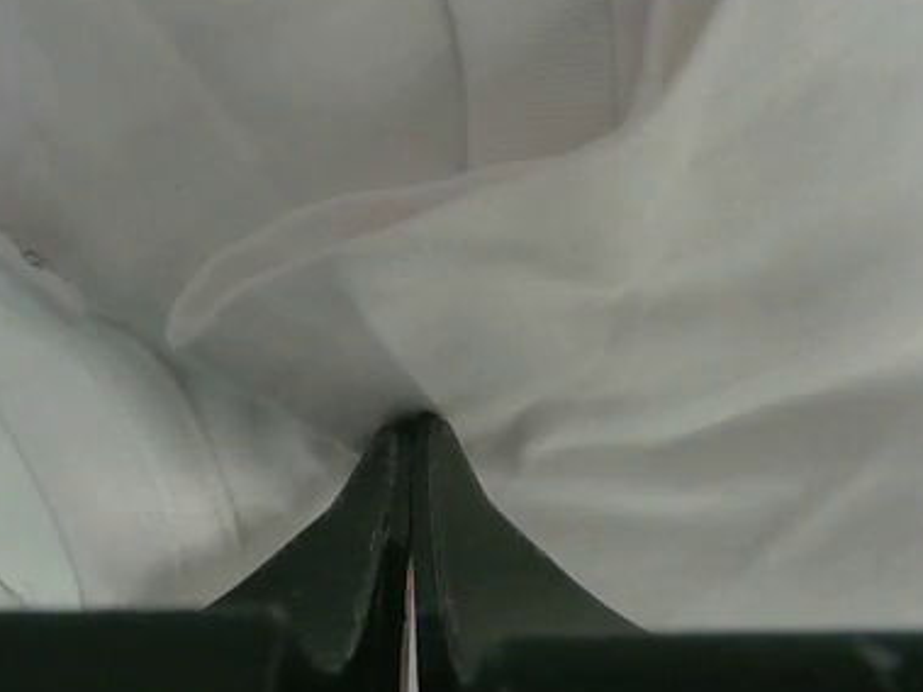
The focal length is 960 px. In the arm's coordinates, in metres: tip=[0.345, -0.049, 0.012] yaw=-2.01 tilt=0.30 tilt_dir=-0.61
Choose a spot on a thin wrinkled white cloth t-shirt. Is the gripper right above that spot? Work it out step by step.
Thin wrinkled white cloth t-shirt: pixel (687, 110)
Going straight down, the gripper lands at: (411, 423)
Error right in the picture: about 0.038 m
Error up in the picture: about 0.052 m
Picture right, in the arm's axes = (cos(yaw), sin(yaw)) = (cos(-2.01), sin(-2.01)) = (-0.425, -0.905)
Picture up, in the arm's axes = (-sin(yaw), cos(yaw)) = (0.905, -0.425)
Move = error right * picture right + error up * picture up = 0.038 * (-0.425, -0.905) + 0.052 * (0.905, -0.425) = (0.031, -0.056) m
Goal = tip + move = (0.345, -0.049) + (0.031, -0.056) = (0.376, -0.105) m
Length of the move = sqrt(0.031^2 + (-0.056)^2) = 0.064 m
Lined up (within 0.02 m)? 0.064 >= 0.02, so no
